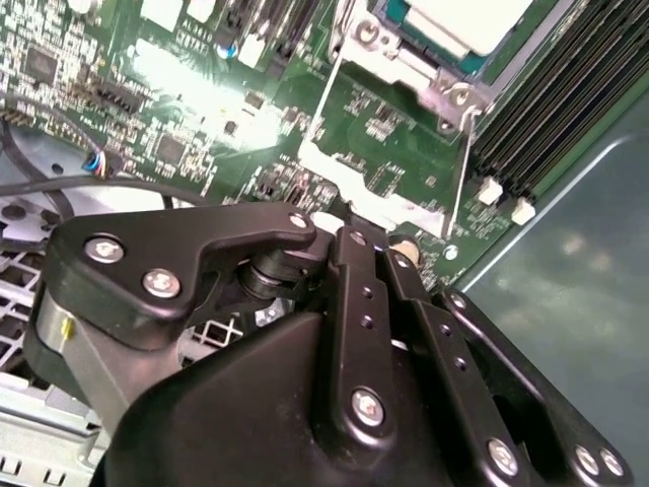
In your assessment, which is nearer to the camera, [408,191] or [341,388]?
[341,388]

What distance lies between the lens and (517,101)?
0.551 ft

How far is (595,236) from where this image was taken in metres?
0.163

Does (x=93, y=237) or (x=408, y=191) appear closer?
(x=93, y=237)

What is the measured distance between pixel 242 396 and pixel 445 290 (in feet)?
0.258

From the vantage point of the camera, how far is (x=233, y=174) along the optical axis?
0.621ft

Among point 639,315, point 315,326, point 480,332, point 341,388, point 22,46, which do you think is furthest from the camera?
point 639,315

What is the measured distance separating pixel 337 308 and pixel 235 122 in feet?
0.396

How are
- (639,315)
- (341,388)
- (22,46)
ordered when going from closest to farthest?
(341,388) < (22,46) < (639,315)

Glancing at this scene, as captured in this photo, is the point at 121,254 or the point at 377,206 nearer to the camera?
the point at 121,254

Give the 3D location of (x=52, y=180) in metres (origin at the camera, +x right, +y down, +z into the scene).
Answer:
(-0.118, -0.027, 0.174)

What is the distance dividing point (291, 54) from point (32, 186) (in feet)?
0.409

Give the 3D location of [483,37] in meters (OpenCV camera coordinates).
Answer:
(0.060, -0.077, 0.149)

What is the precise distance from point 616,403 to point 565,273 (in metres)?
0.130

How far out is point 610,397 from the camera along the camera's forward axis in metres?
0.241

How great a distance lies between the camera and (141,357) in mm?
68

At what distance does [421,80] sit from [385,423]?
140mm

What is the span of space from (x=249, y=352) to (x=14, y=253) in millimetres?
190

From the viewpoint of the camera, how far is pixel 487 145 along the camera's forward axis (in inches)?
6.97

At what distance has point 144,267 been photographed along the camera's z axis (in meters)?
0.072

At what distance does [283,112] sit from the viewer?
17.3 cm

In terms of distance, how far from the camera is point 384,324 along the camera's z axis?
8.5cm

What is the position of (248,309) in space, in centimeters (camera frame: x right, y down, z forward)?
(-2.0, 1.8, 10.7)
